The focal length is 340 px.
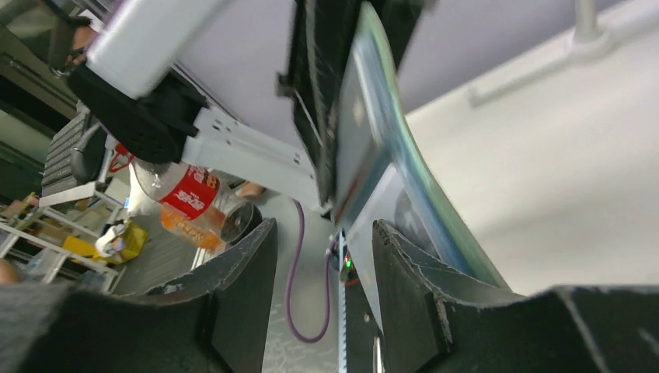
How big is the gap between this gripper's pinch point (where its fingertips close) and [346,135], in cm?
5.4

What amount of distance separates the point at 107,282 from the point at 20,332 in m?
3.720

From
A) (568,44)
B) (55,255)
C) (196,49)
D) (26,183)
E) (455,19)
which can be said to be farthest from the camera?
(26,183)

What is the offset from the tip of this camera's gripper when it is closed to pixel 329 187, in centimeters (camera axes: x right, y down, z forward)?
(0.3, -1.7, 5.1)

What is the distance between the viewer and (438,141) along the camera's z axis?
0.596 metres

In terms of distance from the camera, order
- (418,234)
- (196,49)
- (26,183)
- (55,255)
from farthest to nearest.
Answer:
(26,183) > (55,255) > (196,49) > (418,234)

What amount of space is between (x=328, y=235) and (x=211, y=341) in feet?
1.864

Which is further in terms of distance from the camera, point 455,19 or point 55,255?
point 55,255

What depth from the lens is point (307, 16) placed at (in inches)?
7.06

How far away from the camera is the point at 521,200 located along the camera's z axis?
445 millimetres

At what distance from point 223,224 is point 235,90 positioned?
28.7 cm

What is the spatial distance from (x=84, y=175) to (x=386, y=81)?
0.546 metres

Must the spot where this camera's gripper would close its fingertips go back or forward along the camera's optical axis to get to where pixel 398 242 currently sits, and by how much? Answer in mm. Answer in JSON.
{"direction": "back", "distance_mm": 38}

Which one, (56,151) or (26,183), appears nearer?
(56,151)

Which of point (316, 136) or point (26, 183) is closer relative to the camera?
point (316, 136)

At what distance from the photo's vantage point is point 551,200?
0.422 meters

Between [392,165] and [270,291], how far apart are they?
0.224 ft

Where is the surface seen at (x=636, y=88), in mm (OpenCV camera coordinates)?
(403, -129, 436)

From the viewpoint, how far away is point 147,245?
3.163 m

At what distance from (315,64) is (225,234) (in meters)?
0.617

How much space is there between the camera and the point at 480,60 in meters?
0.645

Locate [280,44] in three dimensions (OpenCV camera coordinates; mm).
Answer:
(-88, -268, 628)

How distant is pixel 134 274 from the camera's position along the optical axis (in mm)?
2947

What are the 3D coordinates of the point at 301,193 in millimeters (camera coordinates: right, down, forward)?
(-34, 8, 442)

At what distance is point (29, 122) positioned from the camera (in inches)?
170.50

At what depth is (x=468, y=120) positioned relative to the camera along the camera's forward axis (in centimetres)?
58.1

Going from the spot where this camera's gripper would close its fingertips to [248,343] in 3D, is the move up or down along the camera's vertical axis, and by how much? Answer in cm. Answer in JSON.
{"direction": "down", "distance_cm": 2.6}
